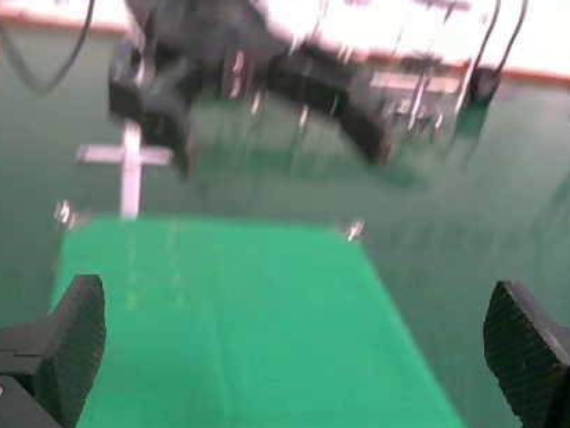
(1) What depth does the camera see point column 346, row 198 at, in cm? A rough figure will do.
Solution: 241
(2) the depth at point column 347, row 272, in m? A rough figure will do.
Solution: 1.00
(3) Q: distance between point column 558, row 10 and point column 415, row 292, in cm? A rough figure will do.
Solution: 254
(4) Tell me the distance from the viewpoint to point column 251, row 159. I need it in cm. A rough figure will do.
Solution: 267
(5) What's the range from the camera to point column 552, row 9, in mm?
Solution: 3653
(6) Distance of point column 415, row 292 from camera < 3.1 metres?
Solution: Yes.
